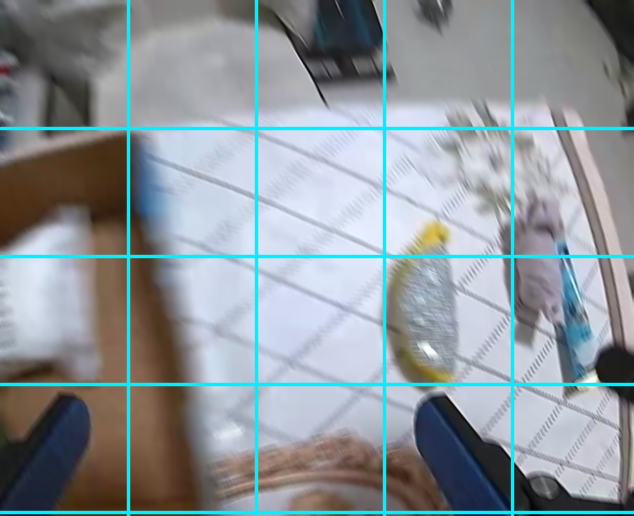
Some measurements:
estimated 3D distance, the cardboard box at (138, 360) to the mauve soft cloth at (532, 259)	0.338 metres
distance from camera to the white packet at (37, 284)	0.235 metres
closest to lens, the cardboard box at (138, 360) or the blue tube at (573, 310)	the cardboard box
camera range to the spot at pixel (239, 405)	0.300 metres
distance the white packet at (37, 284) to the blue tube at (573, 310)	0.452 metres
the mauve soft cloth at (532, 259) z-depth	0.335 metres
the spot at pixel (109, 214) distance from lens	0.304 metres
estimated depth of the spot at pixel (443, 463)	0.097 metres
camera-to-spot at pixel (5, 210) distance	0.245 metres
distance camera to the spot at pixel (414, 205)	0.366 metres
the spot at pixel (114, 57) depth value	0.675 metres
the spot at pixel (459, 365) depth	0.339 metres
